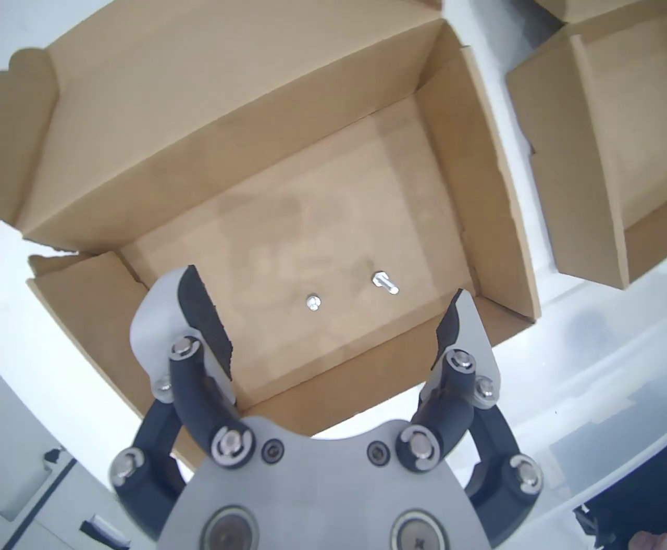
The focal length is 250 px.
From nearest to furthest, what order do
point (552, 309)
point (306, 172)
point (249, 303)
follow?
1. point (306, 172)
2. point (249, 303)
3. point (552, 309)

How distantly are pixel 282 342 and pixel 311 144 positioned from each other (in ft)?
0.607

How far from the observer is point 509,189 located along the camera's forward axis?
16.5 centimetres

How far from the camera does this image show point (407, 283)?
0.248 m

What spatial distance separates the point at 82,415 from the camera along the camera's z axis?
0.827ft

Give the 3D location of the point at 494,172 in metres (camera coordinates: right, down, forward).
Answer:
(0.118, -0.074, 0.168)

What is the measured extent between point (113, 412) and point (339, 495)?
1.063ft

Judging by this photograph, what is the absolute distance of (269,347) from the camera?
0.821ft

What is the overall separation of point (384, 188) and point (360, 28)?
0.365 feet

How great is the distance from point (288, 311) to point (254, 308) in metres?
0.033

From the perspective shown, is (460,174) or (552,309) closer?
(460,174)

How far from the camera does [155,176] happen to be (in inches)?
6.12

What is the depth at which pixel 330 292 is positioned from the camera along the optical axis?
242 millimetres

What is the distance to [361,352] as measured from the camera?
26.2cm

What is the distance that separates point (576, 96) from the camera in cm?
15.9

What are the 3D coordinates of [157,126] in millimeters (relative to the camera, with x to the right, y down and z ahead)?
(-101, -92, 144)

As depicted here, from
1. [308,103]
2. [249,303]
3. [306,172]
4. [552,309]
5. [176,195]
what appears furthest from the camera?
[552,309]

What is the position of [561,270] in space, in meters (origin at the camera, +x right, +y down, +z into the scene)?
(0.254, -0.008, 0.253)

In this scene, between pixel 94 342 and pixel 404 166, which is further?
pixel 404 166

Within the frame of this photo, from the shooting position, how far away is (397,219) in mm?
229

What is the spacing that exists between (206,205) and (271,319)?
11.8 cm

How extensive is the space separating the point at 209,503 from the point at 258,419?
2.0 centimetres

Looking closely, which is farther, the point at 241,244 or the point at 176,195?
the point at 241,244
